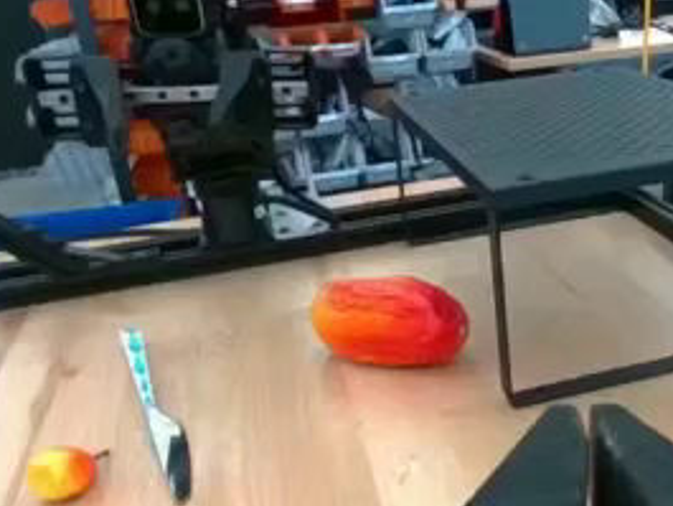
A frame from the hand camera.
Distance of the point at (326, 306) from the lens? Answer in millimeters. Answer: 558
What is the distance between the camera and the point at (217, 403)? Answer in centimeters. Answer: 53.6
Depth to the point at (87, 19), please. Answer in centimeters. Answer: 254.8
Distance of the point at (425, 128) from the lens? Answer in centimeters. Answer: 57.1
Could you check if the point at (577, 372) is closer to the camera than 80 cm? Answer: Yes.
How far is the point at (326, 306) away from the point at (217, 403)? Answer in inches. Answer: 3.6
